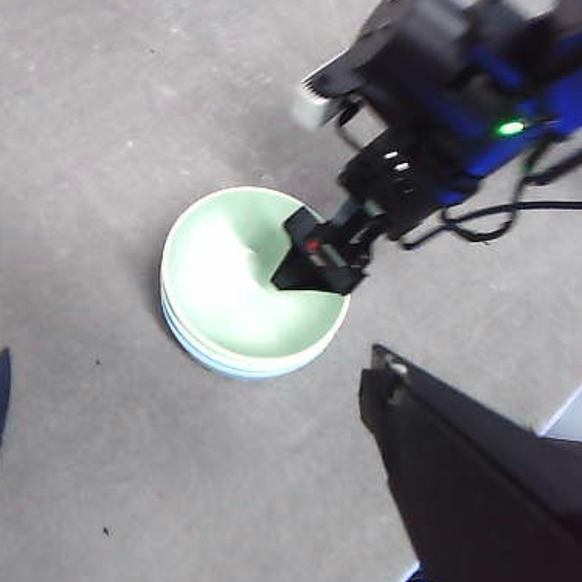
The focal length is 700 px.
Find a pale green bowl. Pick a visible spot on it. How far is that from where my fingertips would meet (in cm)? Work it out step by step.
Where the fingertips would meet: at (187, 371), depth: about 13.3 cm
Pale green bowl: at (227, 244), depth: about 58.3 cm
Forward = object depth - fingertip depth = 58.3 - 13.3 = 45.0 cm
Right of the fingertips: about 3.2 cm
Down from the fingertips: about -1.4 cm
Straight-line distance = sqrt(forward^2 + right^2 + down^2) = sqrt(45.0^2 + 3.2^2 + (-1.4)^2) = 45.1 cm
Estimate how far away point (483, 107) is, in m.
0.365
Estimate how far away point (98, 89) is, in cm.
71.4
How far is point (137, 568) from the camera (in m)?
0.477
